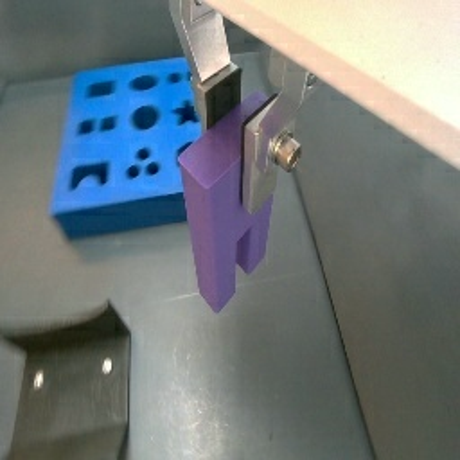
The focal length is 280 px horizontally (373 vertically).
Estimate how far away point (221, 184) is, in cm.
13.4
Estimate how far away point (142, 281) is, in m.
0.369
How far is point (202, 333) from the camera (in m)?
0.340
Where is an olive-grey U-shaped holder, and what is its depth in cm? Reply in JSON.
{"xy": [74, 401], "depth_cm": 30.3}
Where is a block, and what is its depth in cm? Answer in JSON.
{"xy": [126, 130], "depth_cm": 41.5}
